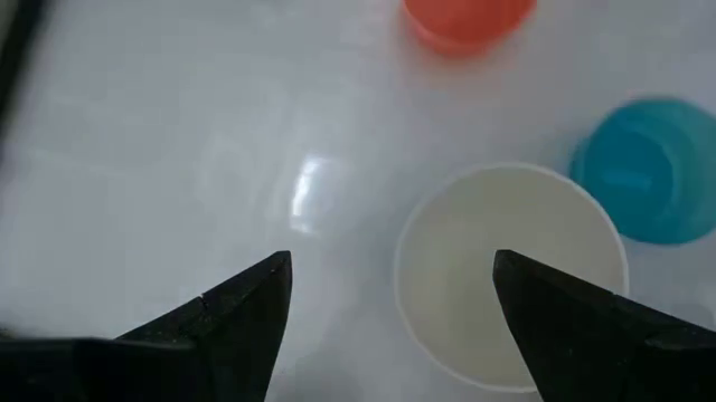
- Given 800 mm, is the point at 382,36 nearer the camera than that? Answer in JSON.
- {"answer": true}
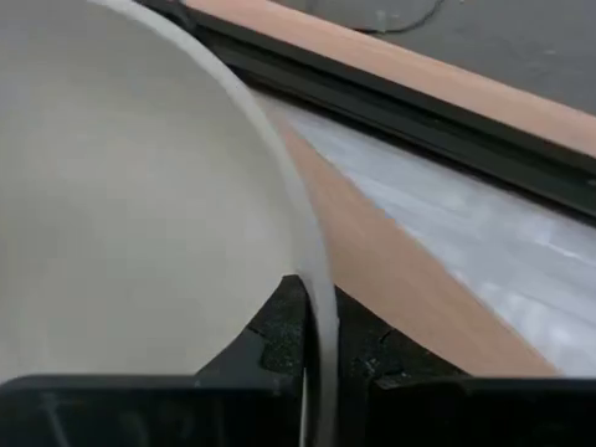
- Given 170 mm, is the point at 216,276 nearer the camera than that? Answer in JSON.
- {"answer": true}
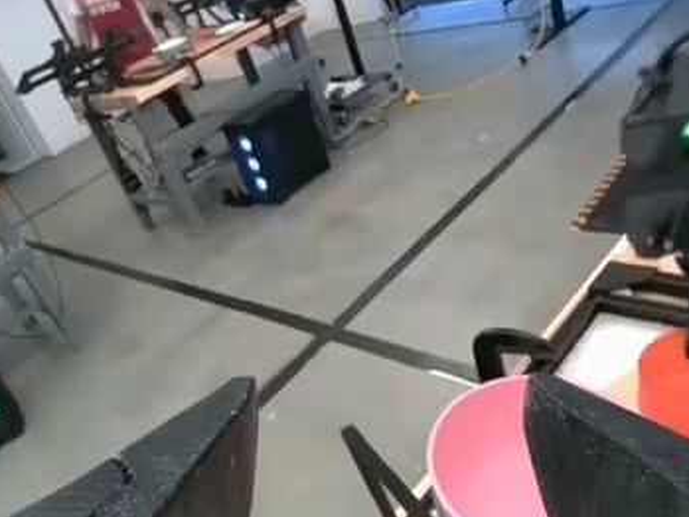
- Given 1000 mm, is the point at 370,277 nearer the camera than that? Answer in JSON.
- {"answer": false}
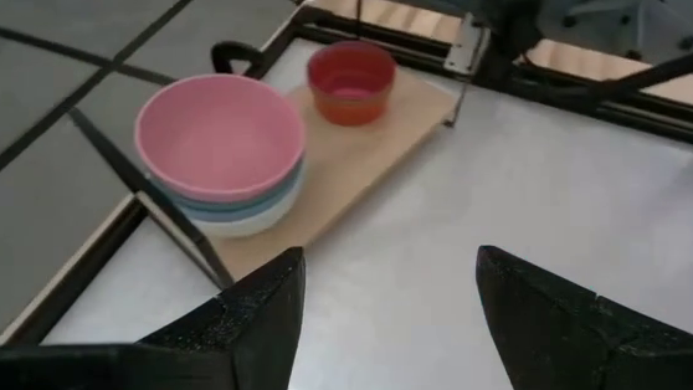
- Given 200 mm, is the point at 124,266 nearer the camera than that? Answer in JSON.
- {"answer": false}
